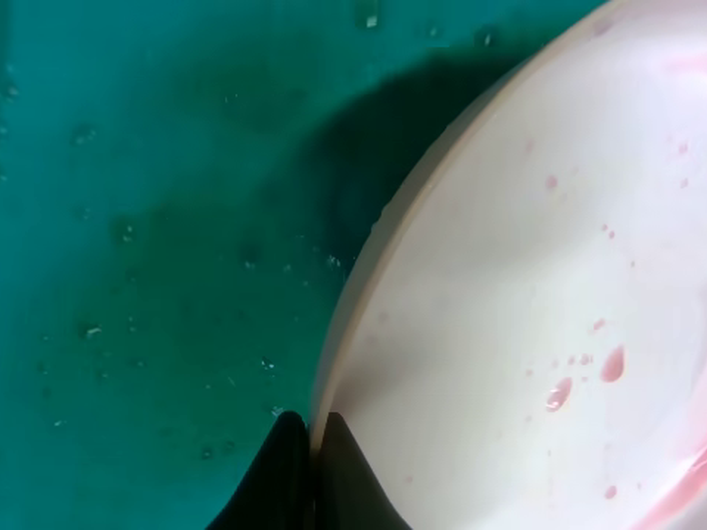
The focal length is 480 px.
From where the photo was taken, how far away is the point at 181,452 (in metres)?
0.181

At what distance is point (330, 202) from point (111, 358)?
0.330 ft

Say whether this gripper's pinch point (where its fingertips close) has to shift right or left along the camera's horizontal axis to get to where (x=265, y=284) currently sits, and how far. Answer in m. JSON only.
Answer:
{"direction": "left", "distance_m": 0.022}

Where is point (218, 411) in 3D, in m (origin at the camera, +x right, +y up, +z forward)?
(-0.052, -0.056, 0.178)

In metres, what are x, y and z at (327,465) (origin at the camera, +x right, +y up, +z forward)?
(-0.004, -0.030, 0.071)

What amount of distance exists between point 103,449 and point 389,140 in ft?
0.526

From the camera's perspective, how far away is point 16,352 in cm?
16.9

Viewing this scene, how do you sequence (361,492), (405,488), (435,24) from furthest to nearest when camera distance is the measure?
(435,24)
(405,488)
(361,492)

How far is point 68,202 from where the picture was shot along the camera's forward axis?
0.158 metres

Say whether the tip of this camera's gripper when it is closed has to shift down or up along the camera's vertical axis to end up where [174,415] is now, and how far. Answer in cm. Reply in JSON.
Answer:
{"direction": "down", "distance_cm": 2.4}

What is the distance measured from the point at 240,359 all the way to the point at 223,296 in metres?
0.025

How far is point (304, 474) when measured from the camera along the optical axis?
0.073 metres

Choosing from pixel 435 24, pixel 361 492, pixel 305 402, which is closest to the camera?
pixel 361 492

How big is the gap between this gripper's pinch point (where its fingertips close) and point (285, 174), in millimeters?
94

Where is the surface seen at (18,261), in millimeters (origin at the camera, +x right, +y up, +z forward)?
(-121, 1, 161)

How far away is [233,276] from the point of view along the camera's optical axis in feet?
0.548

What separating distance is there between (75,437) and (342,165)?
0.147 meters

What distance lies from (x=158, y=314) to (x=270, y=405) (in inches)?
2.12

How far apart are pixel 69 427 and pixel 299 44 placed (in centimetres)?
16.6

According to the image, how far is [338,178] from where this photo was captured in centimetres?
16.2

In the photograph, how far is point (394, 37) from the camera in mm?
155

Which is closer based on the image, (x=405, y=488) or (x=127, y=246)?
(x=405, y=488)

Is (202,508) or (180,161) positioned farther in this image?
(202,508)

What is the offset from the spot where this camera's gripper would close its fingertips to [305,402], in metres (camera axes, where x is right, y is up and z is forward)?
(-0.009, -0.018, 0.085)

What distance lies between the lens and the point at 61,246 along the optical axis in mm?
161

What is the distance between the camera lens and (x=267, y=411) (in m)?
0.179

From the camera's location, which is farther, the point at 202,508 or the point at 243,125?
the point at 202,508
